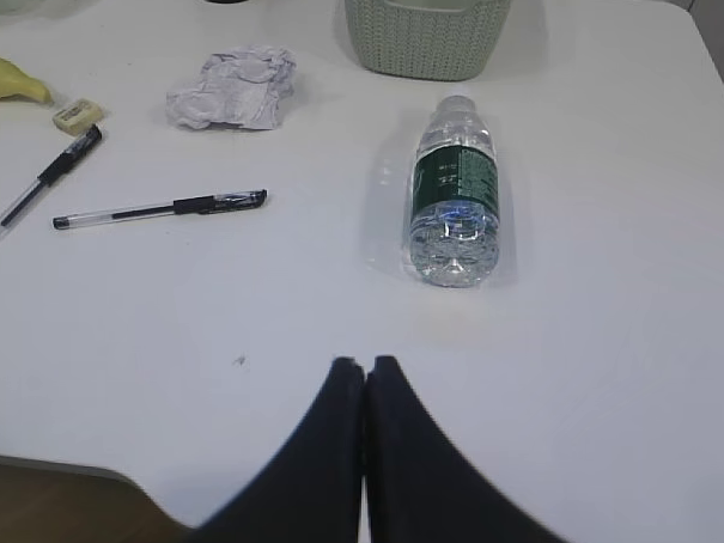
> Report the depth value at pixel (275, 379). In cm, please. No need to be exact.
36 cm.
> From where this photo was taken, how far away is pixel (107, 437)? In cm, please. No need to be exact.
34 cm.
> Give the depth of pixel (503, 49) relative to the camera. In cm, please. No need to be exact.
58 cm.
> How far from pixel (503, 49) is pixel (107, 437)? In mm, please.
490 mm.
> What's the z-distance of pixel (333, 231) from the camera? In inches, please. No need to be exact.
17 in.
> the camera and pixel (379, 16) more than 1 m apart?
No.
